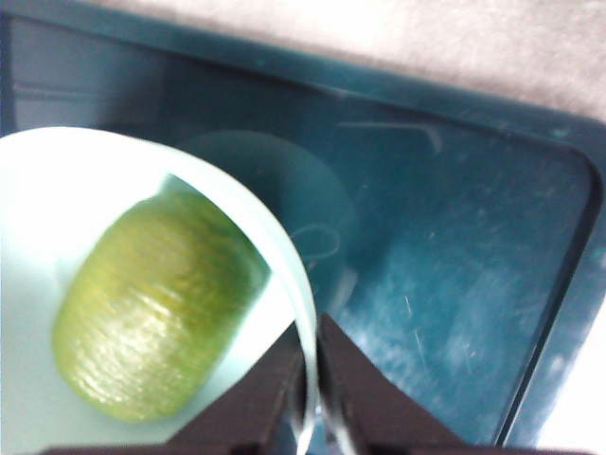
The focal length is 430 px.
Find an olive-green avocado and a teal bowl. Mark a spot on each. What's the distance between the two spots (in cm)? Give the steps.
Olive-green avocado: pixel (156, 308), depth ~ 12.0 cm
Teal bowl: pixel (56, 191), depth ~ 13.1 cm
Offset in the image plane ~ 4.8 cm
Depth offset = 13.1 - 12.0 = 1.1 cm
Distance = sqrt(offset in the image plane**2 + depth offset**2) = sqrt(4.8**2 + 1.1**2) = 4.9 cm
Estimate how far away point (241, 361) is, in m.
0.143
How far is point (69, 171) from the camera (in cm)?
12.8
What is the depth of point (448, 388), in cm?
16.0
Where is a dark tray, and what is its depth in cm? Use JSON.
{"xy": [454, 237], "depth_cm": 14.9}
